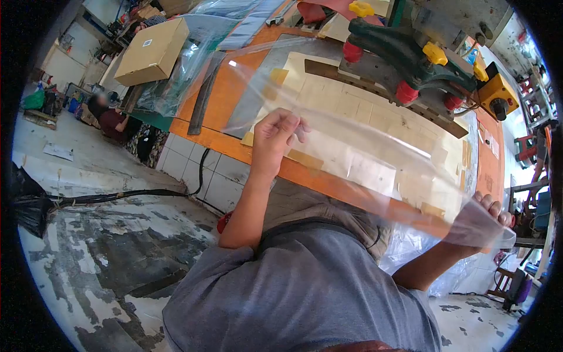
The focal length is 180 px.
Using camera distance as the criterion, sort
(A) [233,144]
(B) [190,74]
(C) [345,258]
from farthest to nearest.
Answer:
(B) [190,74]
(A) [233,144]
(C) [345,258]

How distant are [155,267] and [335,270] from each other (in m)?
0.54

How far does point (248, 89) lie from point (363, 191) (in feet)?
1.30

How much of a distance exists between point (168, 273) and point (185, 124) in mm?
481

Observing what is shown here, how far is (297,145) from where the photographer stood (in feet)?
1.31

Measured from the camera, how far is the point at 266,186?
34.2 centimetres

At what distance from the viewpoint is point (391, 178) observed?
35.9 cm

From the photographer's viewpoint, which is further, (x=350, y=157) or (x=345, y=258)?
(x=350, y=157)

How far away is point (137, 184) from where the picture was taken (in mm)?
828

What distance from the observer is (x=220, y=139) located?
44.1 cm

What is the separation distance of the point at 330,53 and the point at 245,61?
259mm

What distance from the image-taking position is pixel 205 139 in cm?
44.9

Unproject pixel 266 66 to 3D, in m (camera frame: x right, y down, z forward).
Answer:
(-0.064, -0.306, 0.460)

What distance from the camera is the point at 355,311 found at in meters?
0.16

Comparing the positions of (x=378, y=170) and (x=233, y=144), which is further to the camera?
(x=233, y=144)

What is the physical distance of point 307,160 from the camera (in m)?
0.40

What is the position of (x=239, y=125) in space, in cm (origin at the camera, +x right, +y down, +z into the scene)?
(-12.3, -11.5, 43.5)

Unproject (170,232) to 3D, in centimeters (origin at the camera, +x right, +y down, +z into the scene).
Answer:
(-54.9, 28.3, 67.3)

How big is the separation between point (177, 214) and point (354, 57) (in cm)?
110.5

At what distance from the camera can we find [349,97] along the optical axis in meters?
0.41

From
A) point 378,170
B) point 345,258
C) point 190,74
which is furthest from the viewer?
point 190,74

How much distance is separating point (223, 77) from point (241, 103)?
131 mm
